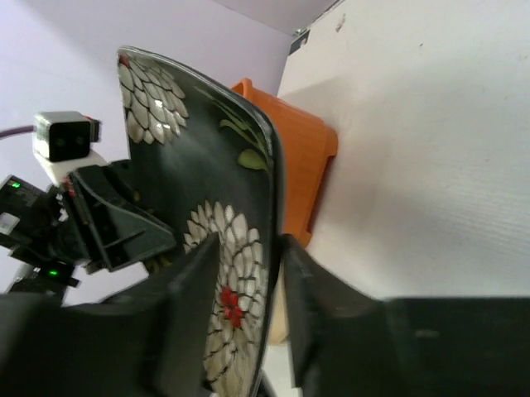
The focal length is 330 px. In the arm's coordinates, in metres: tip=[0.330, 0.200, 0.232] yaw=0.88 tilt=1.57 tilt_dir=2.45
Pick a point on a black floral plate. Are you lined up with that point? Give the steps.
Black floral plate: at (207, 156)
Spot straight below the gripper: (264, 242)
Offset right in the picture ≈ -0.018 m
Offset up in the picture ≈ 0.062 m
Picture right, in the arm's axes = (cos(yaw), sin(yaw)) = (cos(0.88), sin(0.88)) = (0.637, 0.771)
Picture up, in the arm's axes = (-sin(yaw), cos(yaw)) = (-0.771, 0.637)
Move = offset right × picture right + offset up × picture up = -0.018 × (0.637, 0.771) + 0.062 × (-0.771, 0.637) = (-0.059, 0.026) m
Goal = tip + move = (0.330, 0.200) + (-0.059, 0.026) = (0.271, 0.226) m
Length of the move = √((-0.059)² + 0.026²) = 0.064 m
Lined up (within 0.02 m)? 0.064 ≥ 0.02, so no
